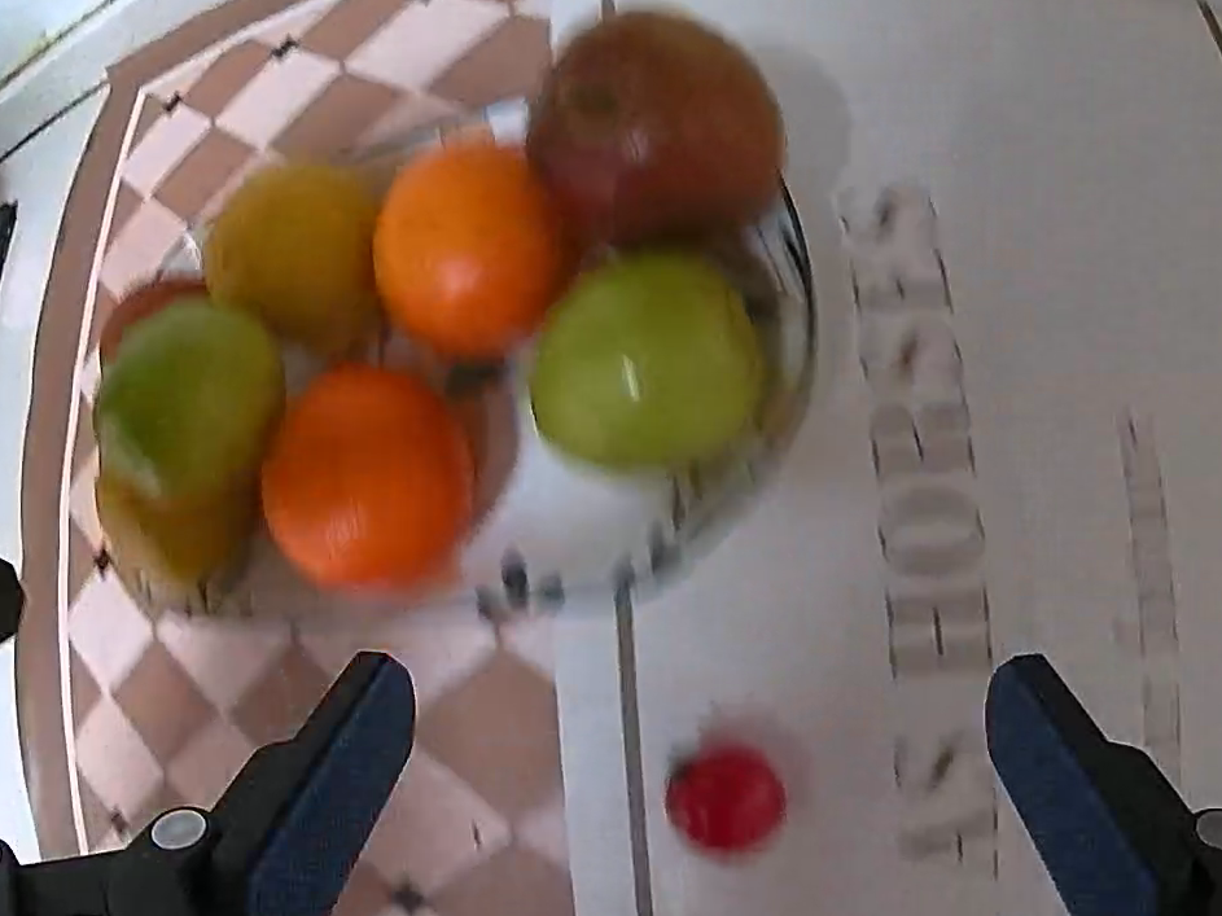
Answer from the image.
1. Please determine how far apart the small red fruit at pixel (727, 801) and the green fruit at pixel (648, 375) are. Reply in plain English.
The direct distance between the small red fruit at pixel (727, 801) and the green fruit at pixel (648, 375) works out to 0.109 m.
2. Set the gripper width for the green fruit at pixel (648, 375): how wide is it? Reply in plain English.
The green fruit at pixel (648, 375) is approximately 0.056 m in width.
